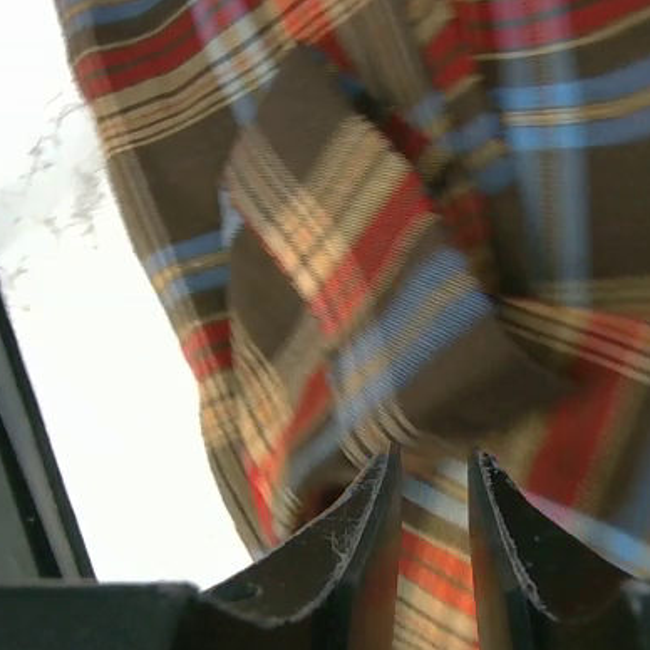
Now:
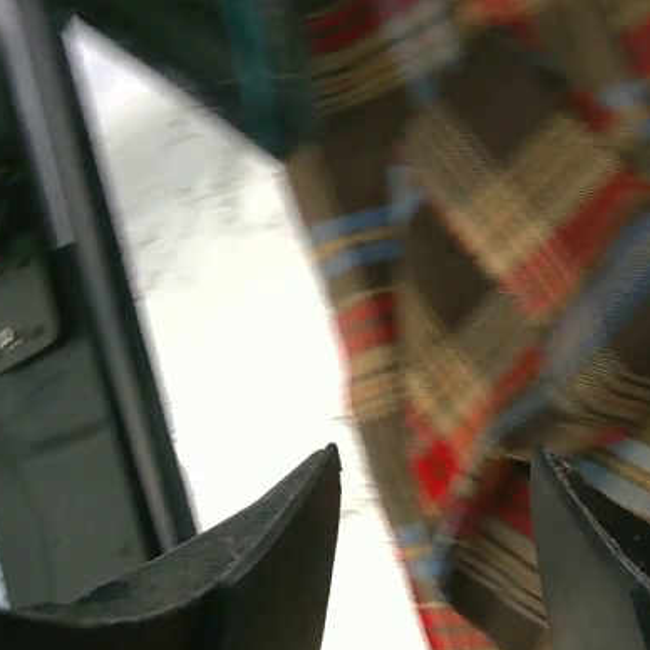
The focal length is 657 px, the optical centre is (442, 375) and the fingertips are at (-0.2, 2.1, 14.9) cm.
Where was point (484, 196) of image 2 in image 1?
[294, 222]
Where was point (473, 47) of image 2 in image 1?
[282, 66]
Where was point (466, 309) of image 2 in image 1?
[287, 329]
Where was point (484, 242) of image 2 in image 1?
[297, 265]
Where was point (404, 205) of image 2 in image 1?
[230, 230]
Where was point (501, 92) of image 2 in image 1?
[305, 114]
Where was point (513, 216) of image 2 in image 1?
[319, 242]
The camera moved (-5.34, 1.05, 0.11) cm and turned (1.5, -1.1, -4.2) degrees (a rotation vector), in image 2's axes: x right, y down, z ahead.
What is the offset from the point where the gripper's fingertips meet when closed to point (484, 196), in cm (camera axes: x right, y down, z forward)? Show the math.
Same point in image 1: (294, 222)
Lens distortion: small
Corrected for the turn = (294, 222) rotated by (-1.5, 1.1, 4.2) degrees = (319, 231)
Parallax in x = 319 − 484 = -165 px
Pixels from centre = 319 − 442 = -123 px
Depth = (focal length × move right − pixels from centre × move ahead) / parallax = (657 × (-5.34) − (-123) × 0.11) / (-165) = (-3508.38 − (-13.53)) / (-165) = -3494.85 / (-165) = 21.2 cm
Right of the camera = (x − centre x) × depth / focal length = (484 − 442) × 21.2 / 657 = 1.4 cm
Down from the camera = (y − centre y) × depth / focal length = (196 − 375) × 21.2 / 657 = -5.8 cm
From the fingertips = (right, down, depth) − fingertips = (1.4, -5.8, 21.2) − (-0.2, 2.1, 14.9) = (1.6, -7.9, 6.3) cm
Would the fingertips close on that exact spot? no
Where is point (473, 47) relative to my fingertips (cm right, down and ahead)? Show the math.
Same point in image 1: (282, 66)
Lens distortion: small
Corrected for the turn = (282, 66) rotated by (-1.5, 1.1, 4.2) degrees = (319, 78)
Parallax in x = 319 − 473 = -154 px
Pixels from centre = 319 − 442 = -123 px
Depth = (focal length × move right − pixels from centre × move ahead) / parallax = (657 × (-5.34) − (-123) × 0.11) / (-154) = (-3508.38 − (-13.53)) / (-154) = -3494.85 / (-154) = 22.7 cm
Right of the camera = (x − centre x) × depth / focal length = (473 − 442) × 22.7 / 657 = 1.1 cm
Down from the camera = (y − centre y) × depth / focal length = (47 − 375) × 22.7 / 657 = -11.3 cm
From the fingertips = (right, down, depth) − fingertips = (1.1, -11.3, 22.7) − (-0.2, 2.1, 14.9) = (1.3, -13.4, 7.8) cm
Would the fingertips close on that exact spot? no
